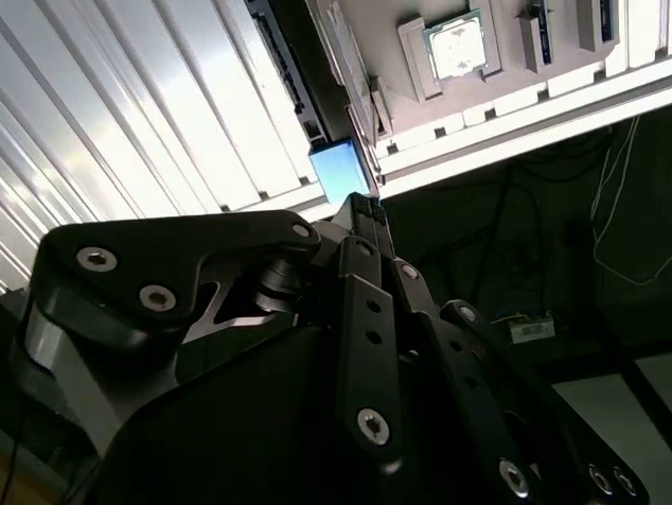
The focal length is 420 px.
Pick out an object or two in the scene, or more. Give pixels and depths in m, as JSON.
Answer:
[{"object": "disk", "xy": [337, 172], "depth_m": 0.188}, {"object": "ribbed metal table", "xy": [156, 117], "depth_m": 0.337}]

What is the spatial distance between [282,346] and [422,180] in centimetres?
29.9

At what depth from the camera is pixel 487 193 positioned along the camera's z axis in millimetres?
1246

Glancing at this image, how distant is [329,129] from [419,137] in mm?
175

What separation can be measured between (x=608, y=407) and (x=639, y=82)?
164.5cm

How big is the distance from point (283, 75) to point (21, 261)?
407 millimetres

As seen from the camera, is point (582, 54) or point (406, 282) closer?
point (406, 282)

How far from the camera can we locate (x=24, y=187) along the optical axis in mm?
379

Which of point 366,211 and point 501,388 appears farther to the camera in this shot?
point 366,211

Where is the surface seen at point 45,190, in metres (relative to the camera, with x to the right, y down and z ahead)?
(-0.267, -0.057, 0.379)

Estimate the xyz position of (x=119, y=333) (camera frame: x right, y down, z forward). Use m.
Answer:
(-0.035, 0.013, 0.067)

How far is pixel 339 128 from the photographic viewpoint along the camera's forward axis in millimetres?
181

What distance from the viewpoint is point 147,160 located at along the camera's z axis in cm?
35.9

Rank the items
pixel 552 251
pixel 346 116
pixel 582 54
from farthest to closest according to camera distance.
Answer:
pixel 552 251 > pixel 582 54 > pixel 346 116

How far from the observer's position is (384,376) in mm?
76

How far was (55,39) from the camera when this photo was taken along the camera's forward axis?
0.31 meters

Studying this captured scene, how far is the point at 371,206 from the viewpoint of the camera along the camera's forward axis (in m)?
0.16

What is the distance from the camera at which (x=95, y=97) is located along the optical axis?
0.33m
